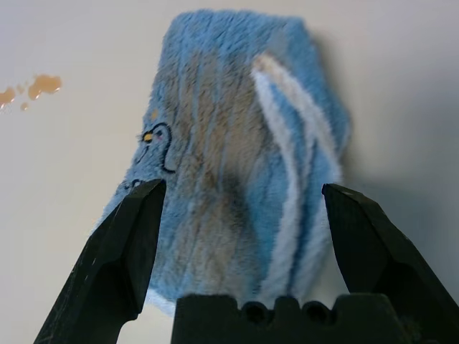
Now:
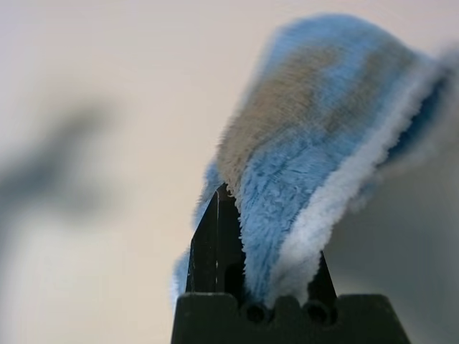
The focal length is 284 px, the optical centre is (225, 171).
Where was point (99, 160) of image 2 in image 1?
out of view
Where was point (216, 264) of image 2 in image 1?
on the gripper
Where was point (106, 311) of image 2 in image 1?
out of view
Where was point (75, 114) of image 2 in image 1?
out of view
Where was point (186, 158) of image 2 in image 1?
out of view
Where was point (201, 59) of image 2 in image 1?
out of view
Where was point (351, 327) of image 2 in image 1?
on the gripper
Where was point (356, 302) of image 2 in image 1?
on the gripper
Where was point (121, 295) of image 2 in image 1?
out of view
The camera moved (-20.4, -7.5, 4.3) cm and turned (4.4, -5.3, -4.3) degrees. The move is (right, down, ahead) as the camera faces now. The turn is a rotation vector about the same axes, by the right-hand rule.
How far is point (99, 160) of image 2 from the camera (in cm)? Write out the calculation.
In image 1: out of view, so can't triangulate
Estimated depth ≈ 29.4 cm
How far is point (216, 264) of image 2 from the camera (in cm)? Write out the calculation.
In image 1: it moves with the camera, so can't triangulate
Estimated depth ≈ 8.2 cm
